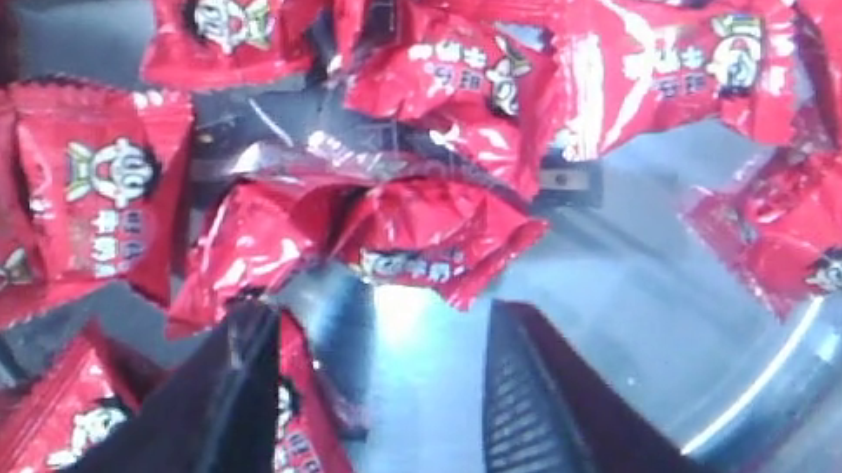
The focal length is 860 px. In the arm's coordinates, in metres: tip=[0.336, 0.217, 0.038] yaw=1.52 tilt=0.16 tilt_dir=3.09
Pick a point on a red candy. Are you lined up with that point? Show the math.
Red candy: at (446, 235)
Where the gripper would land: (384, 268)
Offset right in the image ≈ 0.011 m
Offset up in the image ≈ 0.007 m
Image right, in the arm's axes = (cos(yaw), sin(yaw)) = (cos(1.52), sin(1.52)) = (0.051, 0.999)
Image up, in the arm's axes = (-sin(yaw), cos(yaw)) = (-0.999, 0.051)
Move = offset right × image right + offset up × image up = 0.011 × (0.051, 0.999) + 0.007 × (-0.999, 0.051) = (-0.006, 0.011) m
Goal = tip + move = (0.336, 0.217) + (-0.006, 0.011) = (0.330, 0.228) m
Length of the move = √((-0.006)² + 0.011²) = 0.013 m
Lined up (within 0.02 m)? 0.013 < 0.02, so yes
